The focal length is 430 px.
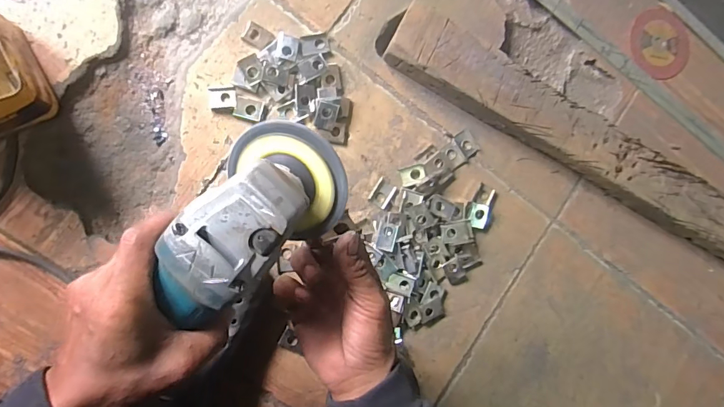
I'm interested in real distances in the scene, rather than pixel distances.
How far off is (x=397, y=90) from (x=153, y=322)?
40.7 centimetres

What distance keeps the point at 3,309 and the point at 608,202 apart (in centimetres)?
78.3

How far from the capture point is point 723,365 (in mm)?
706

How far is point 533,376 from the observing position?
63.0 cm

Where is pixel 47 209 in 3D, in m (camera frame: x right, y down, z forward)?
(-0.350, 0.006, 0.471)

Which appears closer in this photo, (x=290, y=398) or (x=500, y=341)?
(x=290, y=398)

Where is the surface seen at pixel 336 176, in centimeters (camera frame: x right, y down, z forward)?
(-1.8, -1.9, 30.0)

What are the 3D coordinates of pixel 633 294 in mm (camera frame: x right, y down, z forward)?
(403, 135, 662)

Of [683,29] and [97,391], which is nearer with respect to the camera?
[97,391]

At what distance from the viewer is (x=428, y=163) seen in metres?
0.566

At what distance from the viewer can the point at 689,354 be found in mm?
692

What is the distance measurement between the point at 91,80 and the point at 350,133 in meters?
0.309

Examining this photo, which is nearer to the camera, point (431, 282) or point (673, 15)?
point (431, 282)

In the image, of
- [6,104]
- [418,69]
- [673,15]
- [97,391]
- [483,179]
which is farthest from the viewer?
[673,15]

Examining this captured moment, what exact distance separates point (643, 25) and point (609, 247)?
0.341 meters

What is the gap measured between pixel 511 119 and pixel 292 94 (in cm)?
27.8

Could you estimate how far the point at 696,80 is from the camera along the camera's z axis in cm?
68.1

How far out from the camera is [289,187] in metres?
0.268

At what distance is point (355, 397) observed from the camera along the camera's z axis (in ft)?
1.097

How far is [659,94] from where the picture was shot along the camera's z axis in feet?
2.194

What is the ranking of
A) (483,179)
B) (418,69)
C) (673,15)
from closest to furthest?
(418,69) → (483,179) → (673,15)

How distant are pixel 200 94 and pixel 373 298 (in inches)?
13.11

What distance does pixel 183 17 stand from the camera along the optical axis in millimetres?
509
